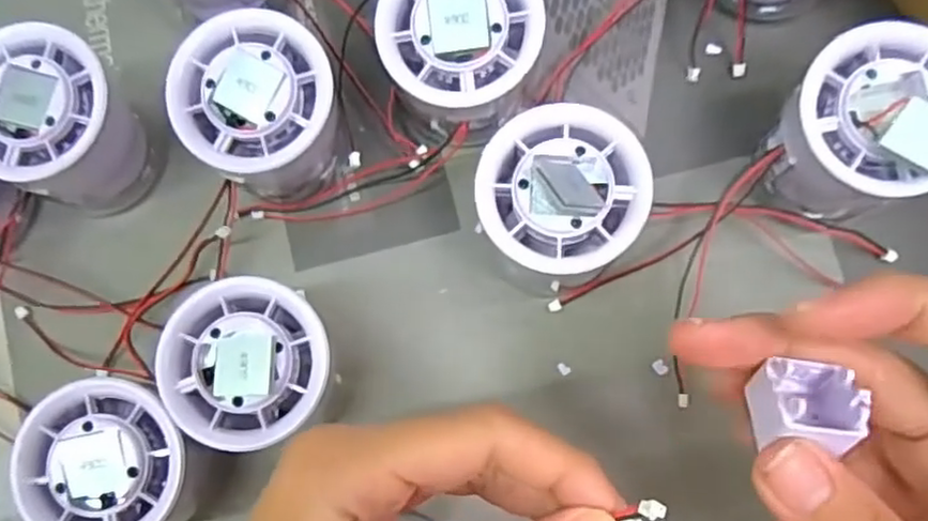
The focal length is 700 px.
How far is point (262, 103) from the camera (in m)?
0.244
